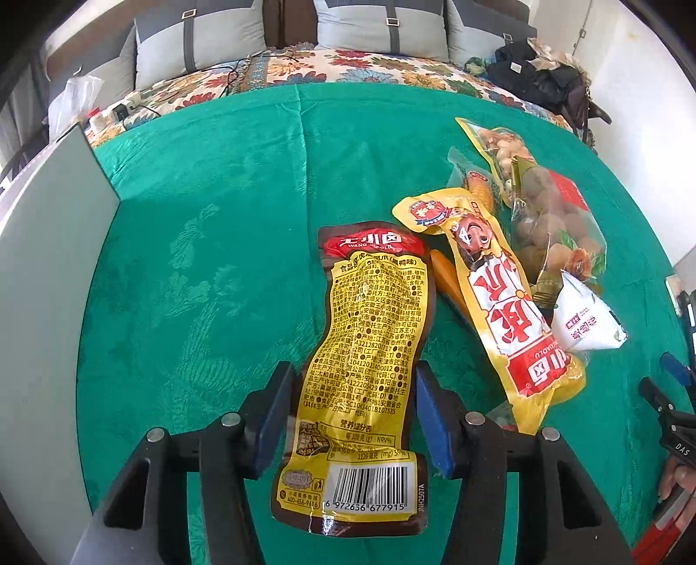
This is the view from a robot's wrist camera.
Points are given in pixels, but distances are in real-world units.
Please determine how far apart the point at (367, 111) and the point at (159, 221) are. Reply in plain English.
I get 248 millimetres.
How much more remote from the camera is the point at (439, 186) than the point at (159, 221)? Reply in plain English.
About 35 millimetres.
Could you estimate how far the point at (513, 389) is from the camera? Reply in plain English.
The point at (513, 389) sits about 102 millimetres away.
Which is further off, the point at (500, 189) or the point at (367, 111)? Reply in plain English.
I think the point at (367, 111).
